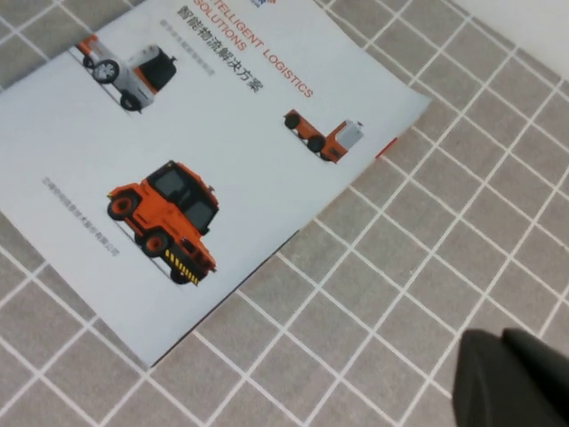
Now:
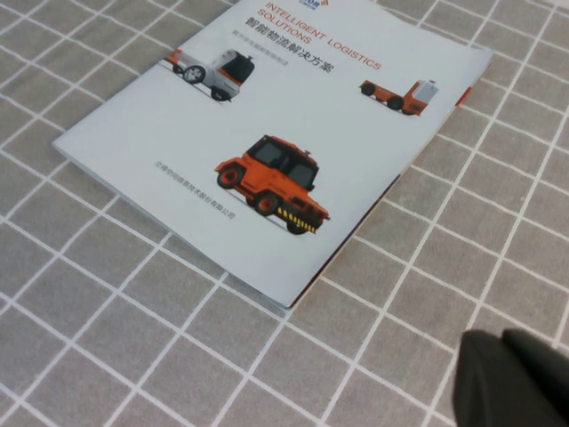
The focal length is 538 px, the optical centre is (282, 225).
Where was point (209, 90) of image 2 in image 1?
[119, 94]
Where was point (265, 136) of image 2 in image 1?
[170, 162]
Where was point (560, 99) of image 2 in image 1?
[484, 163]
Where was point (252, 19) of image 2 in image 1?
[185, 8]
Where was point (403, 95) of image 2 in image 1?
[326, 135]
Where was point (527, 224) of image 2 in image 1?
[408, 301]
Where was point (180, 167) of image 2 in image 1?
[70, 186]
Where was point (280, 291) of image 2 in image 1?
[146, 347]
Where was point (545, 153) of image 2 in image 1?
[449, 224]
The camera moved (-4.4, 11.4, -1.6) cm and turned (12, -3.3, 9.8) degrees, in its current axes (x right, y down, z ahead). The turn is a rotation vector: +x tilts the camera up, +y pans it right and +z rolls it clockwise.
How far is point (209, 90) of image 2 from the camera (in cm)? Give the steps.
In image 1: (119, 94)
Lens distortion: small
Without the rotation = (119, 94) rotated by (-12, 3.3, -9.8) degrees = (146, 235)
Parallax in y = 235 - 90 = 145 px
Pixels from centre = 235 - 225 = 10 px
Depth = (focal length * move down - pixels from centre * move ahead) / parallax = (538 * 11.4 - 10 * (-1.6)) / 145 = (6133.2 - (-16)) / 145 = 6149.2 / 145 = 42.4 cm
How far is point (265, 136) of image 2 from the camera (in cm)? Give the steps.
In image 1: (170, 162)
Lens distortion: small
Without the rotation = (170, 162) rotated by (-12, 3.3, -9.8) degrees = (202, 292)
Parallax in y = 292 - 136 = 156 px
Pixels from centre = 292 - 225 = 67 px
Depth = (focal length * move down - pixels from centre * move ahead) / parallax = (538 * 11.4 - 67 * (-1.6)) / 156 = (6133.2 - (-107.2)) / 156 = 6240.4 / 156 = 40.0 cm
